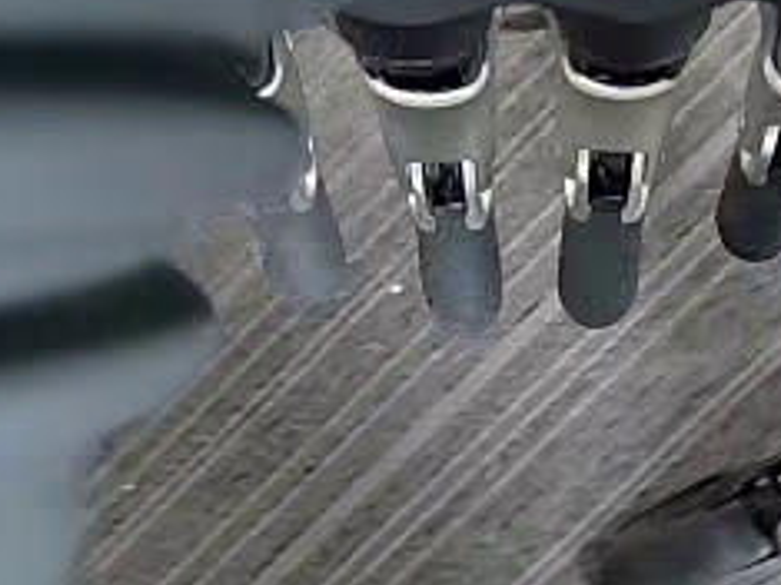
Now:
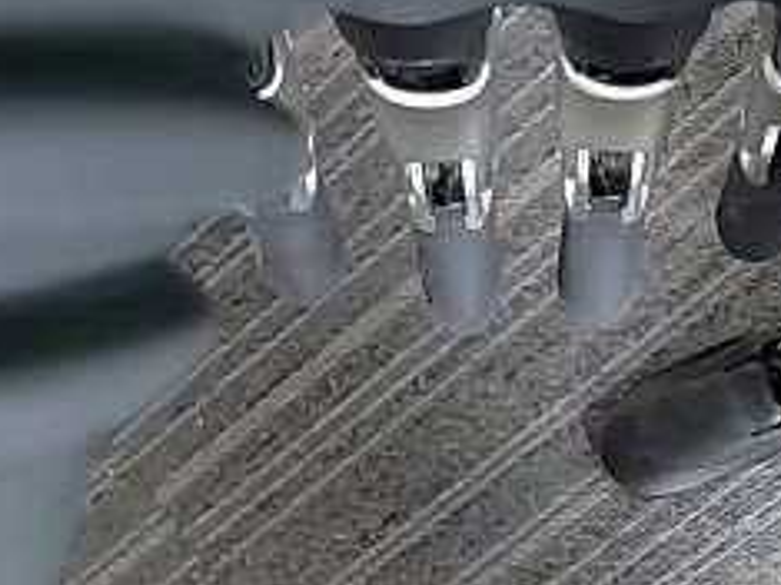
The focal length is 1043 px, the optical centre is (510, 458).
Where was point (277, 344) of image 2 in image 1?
[276, 515]
